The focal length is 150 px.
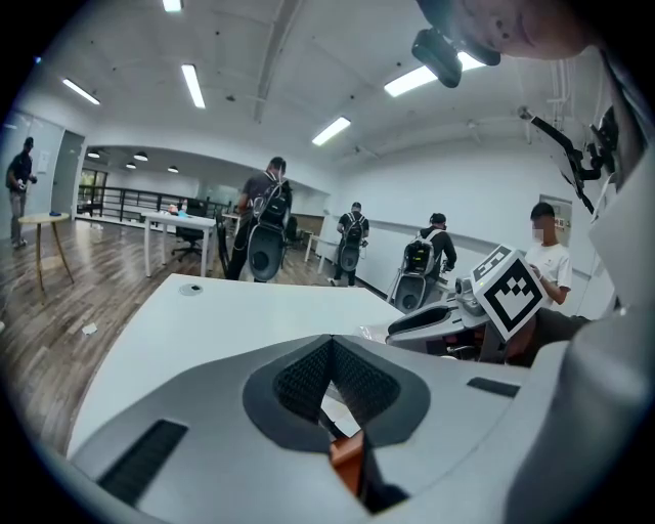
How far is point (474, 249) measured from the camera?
1.698 m

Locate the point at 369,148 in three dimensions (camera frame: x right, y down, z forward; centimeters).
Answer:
(94.5, -262.3, 313.5)

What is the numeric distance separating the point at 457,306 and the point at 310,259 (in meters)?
4.192

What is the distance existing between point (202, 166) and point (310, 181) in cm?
323.9

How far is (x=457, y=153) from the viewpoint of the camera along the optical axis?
176.0 cm

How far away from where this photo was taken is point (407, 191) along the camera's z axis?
259.9 cm

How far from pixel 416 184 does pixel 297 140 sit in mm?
3253

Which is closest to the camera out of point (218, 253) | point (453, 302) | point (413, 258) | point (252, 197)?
point (453, 302)

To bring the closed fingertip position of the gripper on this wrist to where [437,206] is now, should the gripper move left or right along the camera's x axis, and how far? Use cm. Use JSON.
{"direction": "right", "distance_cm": 172.9}

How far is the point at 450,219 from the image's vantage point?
196.1cm

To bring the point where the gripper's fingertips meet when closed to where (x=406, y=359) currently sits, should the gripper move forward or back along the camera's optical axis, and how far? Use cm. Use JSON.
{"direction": "back", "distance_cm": 4.6}

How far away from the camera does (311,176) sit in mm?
4102

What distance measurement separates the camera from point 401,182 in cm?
271.1

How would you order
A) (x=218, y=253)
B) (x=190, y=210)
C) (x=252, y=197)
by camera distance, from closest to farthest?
(x=252, y=197)
(x=190, y=210)
(x=218, y=253)

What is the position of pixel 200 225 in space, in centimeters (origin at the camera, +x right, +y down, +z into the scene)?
(-141.7, -37.5, 138.1)

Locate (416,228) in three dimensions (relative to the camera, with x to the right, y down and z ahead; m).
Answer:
(1.520, -0.551, 2.503)

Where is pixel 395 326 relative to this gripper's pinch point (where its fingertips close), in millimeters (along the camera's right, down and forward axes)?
(93, 50, 108)

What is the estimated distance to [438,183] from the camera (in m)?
2.104

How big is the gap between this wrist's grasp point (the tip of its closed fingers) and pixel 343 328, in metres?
0.309

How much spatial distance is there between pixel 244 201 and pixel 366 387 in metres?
1.493

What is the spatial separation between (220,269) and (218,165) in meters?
3.593

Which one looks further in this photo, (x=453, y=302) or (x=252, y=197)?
(x=252, y=197)

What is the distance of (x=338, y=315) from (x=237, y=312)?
27.6 centimetres

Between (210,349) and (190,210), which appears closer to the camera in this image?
(210,349)

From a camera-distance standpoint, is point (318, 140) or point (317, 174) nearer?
point (318, 140)

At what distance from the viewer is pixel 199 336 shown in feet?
0.711

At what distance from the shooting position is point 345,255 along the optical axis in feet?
9.037
